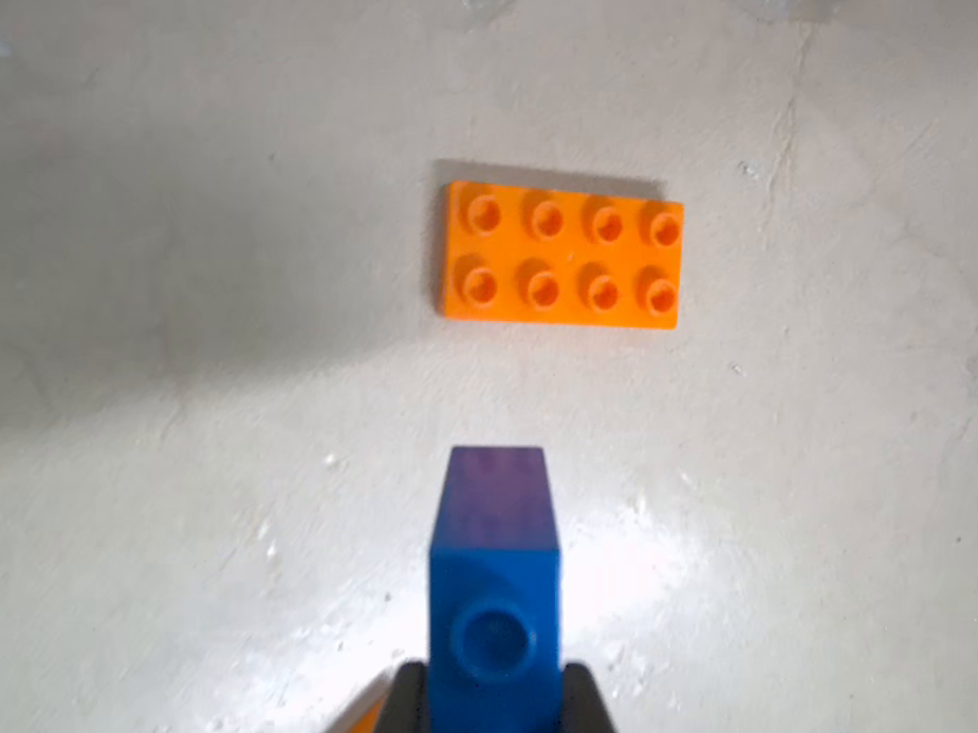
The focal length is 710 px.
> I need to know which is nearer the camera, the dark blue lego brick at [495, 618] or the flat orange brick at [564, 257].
the dark blue lego brick
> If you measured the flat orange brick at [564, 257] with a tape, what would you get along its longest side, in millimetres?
63 mm
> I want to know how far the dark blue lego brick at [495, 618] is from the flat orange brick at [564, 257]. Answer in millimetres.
103 mm
